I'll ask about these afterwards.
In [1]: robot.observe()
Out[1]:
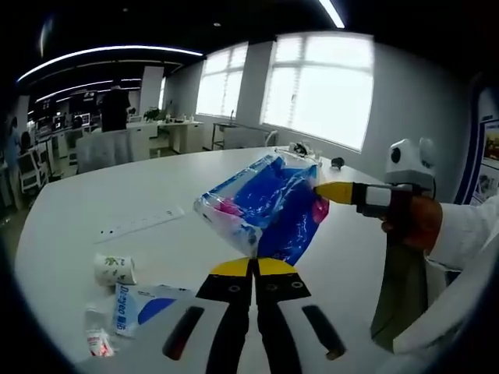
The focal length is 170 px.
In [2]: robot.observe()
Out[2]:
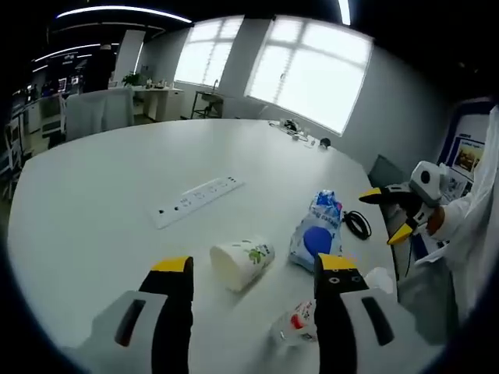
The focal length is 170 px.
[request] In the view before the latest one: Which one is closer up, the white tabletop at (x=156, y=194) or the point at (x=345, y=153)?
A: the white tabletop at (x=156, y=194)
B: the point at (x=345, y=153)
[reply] A
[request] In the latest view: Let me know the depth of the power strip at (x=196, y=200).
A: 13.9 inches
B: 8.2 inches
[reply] A
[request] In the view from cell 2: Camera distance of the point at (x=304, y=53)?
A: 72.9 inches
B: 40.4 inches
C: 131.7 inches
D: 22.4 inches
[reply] A
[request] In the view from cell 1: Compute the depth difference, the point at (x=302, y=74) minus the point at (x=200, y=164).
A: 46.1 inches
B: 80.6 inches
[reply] A
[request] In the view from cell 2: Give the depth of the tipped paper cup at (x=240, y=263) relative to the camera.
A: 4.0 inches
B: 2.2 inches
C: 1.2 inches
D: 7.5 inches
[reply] D
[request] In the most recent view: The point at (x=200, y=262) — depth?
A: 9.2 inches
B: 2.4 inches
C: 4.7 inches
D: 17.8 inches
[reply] A
